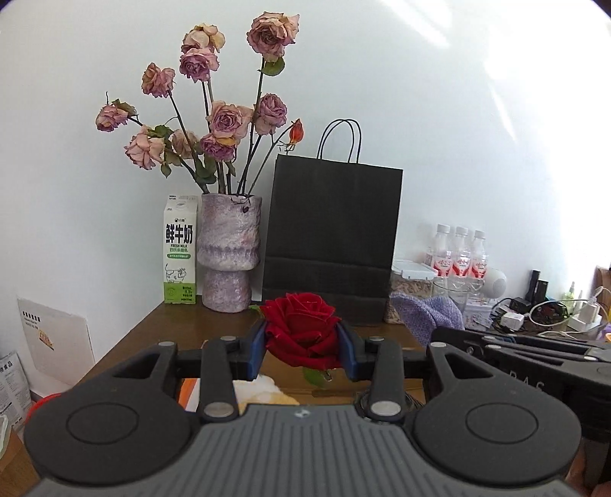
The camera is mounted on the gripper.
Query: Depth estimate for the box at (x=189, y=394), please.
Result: ~22.2 centimeters
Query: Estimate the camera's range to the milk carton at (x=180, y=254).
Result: ~55.5 centimeters
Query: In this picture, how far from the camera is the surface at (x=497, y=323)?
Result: ~58.8 centimeters
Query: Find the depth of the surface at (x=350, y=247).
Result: ~54.7 centimeters
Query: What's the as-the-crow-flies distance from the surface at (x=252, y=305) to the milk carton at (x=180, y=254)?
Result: ~18.9 centimeters
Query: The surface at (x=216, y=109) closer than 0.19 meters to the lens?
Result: no
